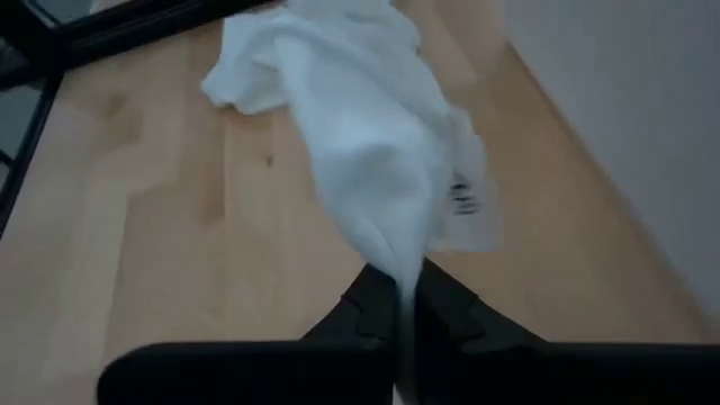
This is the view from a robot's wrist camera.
### Roughly how much farther back than the surface at (55, 242) is the surface at (61, 43) (meters)? Number only.
0.142

### Depth of the surface at (118, 114) from the viewer (meters)? Number only.
0.383

### Is the surface at (140, 277) nearer than 0.5 m to the camera or not?
Yes

### Distance of the surface at (15, 341) from the lens (meters)? Number only.
0.256

### Say the depth of the surface at (168, 239). Measure in meters. Number only.
0.277

